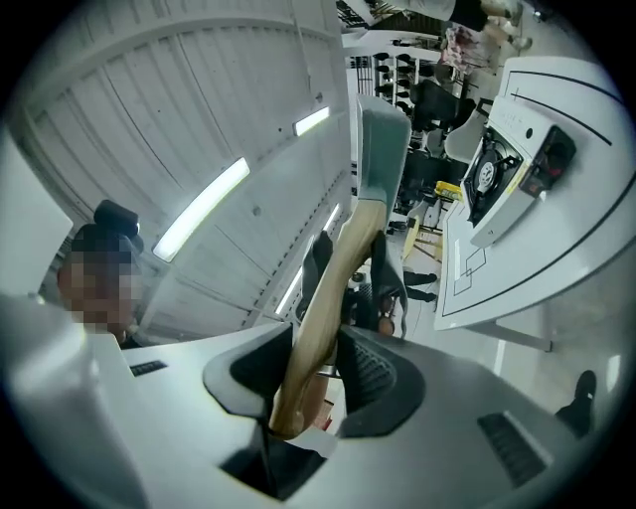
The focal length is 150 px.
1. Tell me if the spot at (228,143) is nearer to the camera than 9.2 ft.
Yes
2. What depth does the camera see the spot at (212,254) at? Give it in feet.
Approximately 5.8 ft
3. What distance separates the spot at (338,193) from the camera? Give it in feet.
Approximately 14.6 ft
